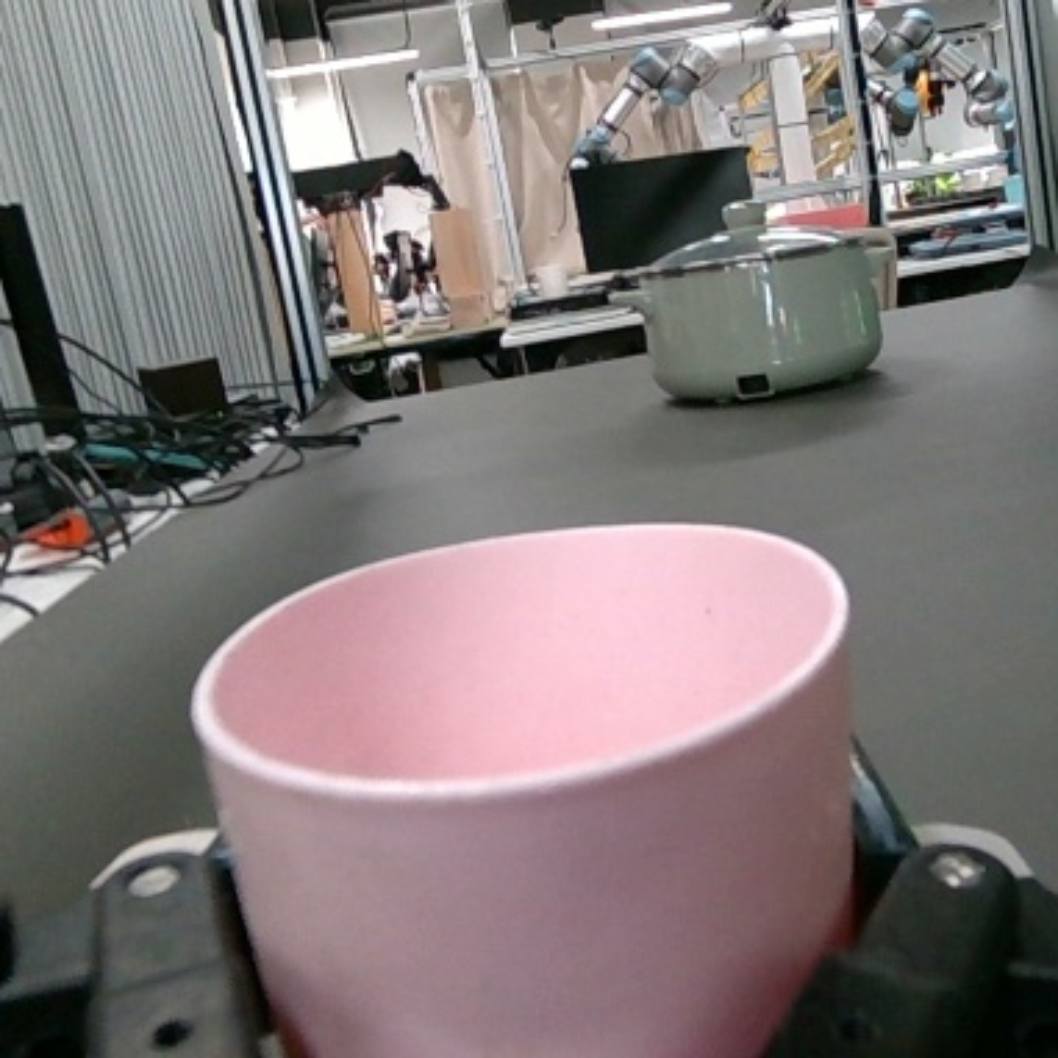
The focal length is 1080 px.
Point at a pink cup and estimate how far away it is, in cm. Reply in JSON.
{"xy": [606, 898], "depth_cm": 8.9}
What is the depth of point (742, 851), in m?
0.094
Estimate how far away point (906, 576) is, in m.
0.509
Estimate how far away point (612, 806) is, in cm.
8.8
